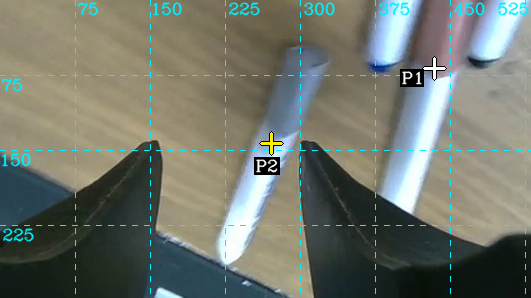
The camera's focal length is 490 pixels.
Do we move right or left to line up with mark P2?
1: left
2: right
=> 2
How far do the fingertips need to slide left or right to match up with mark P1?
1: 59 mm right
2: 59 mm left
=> 1
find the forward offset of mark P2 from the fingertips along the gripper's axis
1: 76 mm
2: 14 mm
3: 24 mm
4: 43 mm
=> 2
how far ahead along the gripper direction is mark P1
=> 11 mm
